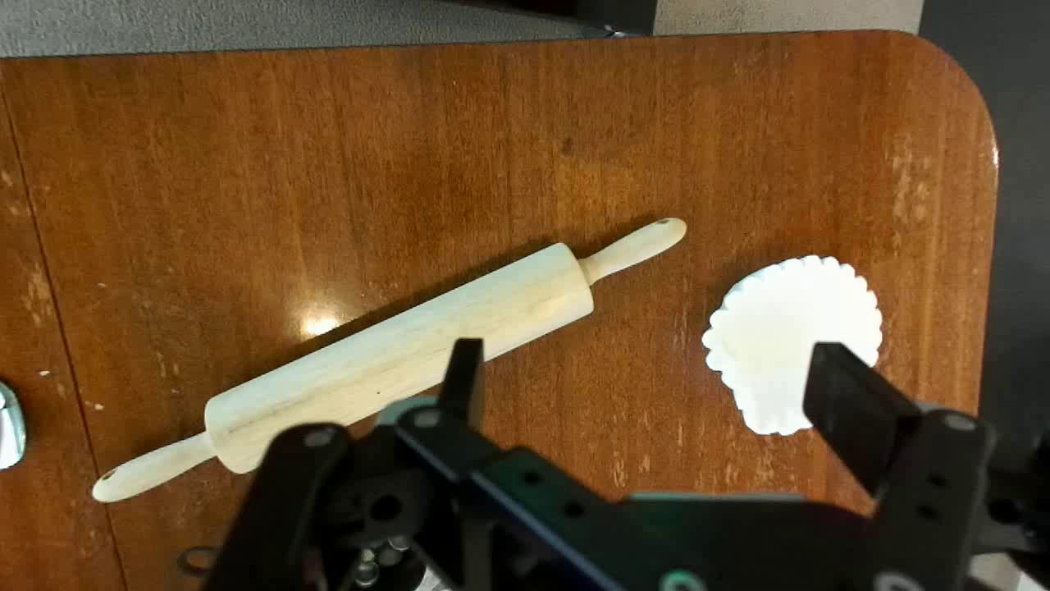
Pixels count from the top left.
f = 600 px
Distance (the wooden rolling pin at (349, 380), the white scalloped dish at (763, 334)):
13 in
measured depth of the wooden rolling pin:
16 in
